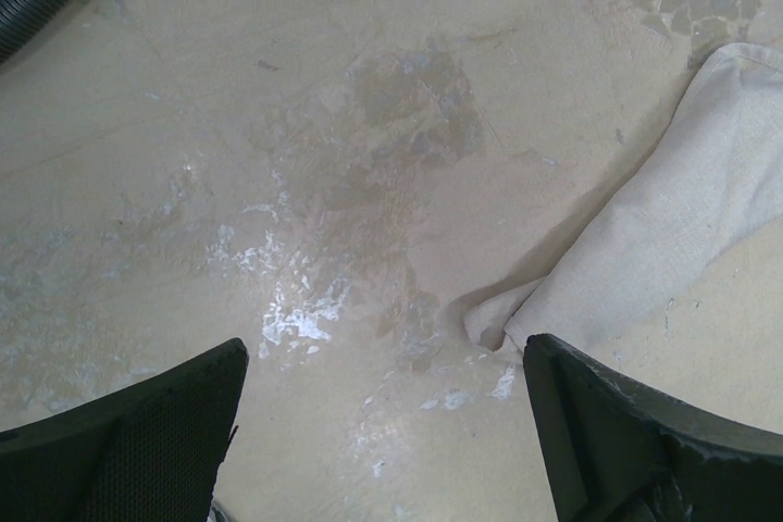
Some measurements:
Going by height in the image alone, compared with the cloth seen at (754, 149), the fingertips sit lower.
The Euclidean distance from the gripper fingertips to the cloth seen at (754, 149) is 285 millimetres.
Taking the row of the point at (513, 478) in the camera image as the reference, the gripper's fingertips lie above it.
